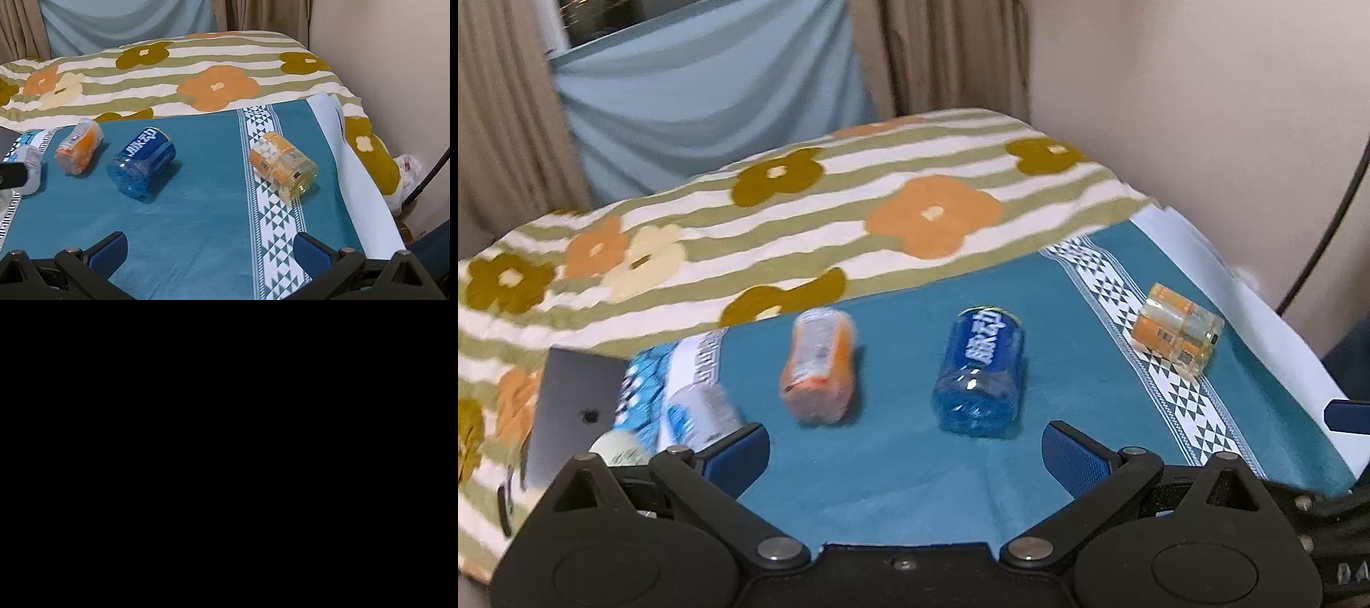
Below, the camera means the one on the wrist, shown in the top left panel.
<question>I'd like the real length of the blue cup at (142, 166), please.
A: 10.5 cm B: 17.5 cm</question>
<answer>A</answer>
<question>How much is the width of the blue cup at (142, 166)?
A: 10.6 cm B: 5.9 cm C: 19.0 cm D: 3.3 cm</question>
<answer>B</answer>
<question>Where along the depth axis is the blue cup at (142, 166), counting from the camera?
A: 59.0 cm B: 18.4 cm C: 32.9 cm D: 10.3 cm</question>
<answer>C</answer>
